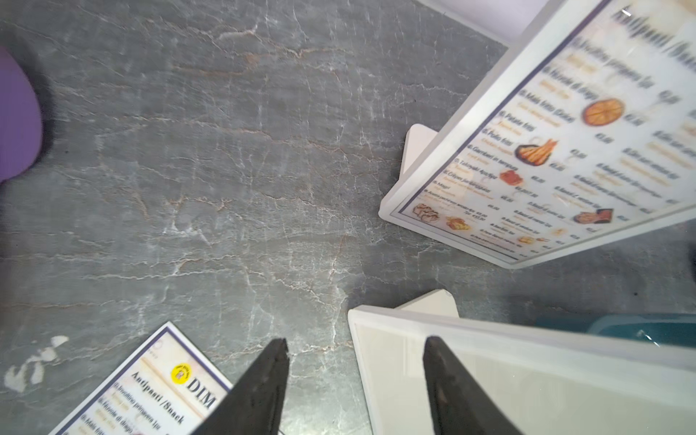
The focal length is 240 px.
In my own camera frame, to point at the SPECIAL MENU sheet seen at x=578, y=160 I have to go up.
The axial distance from the jaws to the SPECIAL MENU sheet seen at x=578, y=160 is 7.9 centimetres.
The lateral offset of the SPECIAL MENU sheet seen at x=578, y=160 from the gripper fingertips is 13.4 centimetres to the right.
